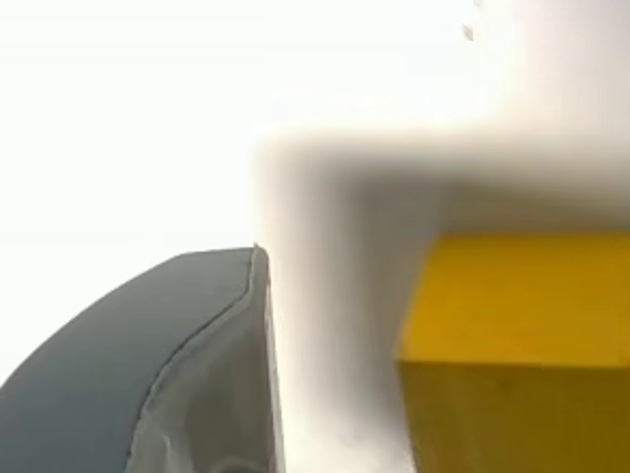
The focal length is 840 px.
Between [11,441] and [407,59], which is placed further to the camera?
[407,59]

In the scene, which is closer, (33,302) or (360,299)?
(360,299)

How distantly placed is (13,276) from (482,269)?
0.13 metres

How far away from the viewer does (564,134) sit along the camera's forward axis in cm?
15.8

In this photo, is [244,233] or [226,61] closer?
[226,61]

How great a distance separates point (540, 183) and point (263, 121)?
0.183ft

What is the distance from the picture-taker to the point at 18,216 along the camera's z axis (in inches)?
8.18

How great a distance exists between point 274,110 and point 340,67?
0.02 m

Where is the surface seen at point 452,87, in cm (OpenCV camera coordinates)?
(2.5, -2.7, 15.9)

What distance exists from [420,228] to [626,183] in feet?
0.13

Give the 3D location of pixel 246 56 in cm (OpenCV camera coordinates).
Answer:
(-1.4, -3.4, 16.7)

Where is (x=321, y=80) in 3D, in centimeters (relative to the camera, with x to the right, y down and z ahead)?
(0.1, -2.9, 16.6)

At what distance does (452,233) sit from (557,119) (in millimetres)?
32

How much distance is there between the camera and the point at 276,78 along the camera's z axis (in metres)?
0.17

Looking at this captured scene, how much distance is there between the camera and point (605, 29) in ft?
0.48

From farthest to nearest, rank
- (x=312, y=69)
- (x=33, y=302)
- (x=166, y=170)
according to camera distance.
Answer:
(x=33, y=302) → (x=166, y=170) → (x=312, y=69)

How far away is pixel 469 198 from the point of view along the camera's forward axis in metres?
0.17

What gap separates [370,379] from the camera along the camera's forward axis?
0.672 feet

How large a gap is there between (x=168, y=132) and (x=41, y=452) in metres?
0.11

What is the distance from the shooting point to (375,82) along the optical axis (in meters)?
0.16

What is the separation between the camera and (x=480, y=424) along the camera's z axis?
0.486ft

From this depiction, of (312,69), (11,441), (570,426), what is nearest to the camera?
(11,441)

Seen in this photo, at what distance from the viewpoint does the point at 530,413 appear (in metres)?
0.14
